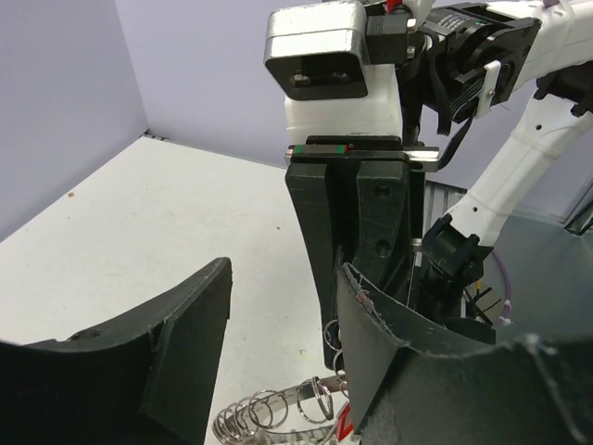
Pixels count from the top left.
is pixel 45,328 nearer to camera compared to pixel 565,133 No
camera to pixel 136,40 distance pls 835 mm or so.
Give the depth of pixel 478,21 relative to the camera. I'd say 257 mm.
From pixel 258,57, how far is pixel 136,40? It comes to 310 mm.
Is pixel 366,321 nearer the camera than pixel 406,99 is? Yes
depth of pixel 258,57 Somewhere near 762 mm.
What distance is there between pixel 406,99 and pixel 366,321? My estimate is 187 mm.
